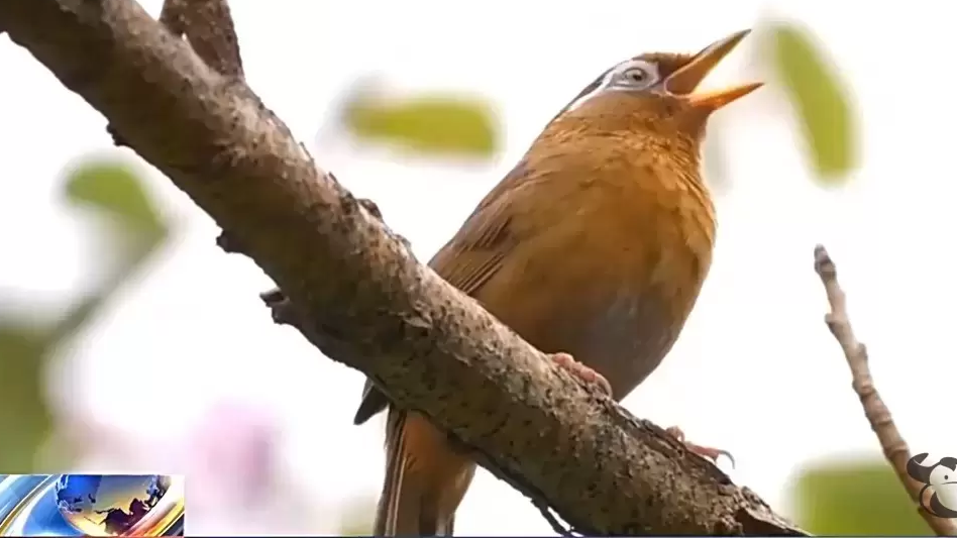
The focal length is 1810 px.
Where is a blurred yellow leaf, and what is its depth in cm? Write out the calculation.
Position in the image: (817, 101)
Opposite edges: (785, 24), (846, 174)
Size in pixels = √((846 - 785)² + (174 - 24)²) = 162 px
Real size ≈ 5.5 cm
Depth = focal length · real size / size in pixels = 1810 · 5.5 / 162 = 61.5 cm
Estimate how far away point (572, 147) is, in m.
0.833
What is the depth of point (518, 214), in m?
0.796
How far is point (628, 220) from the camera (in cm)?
78.5
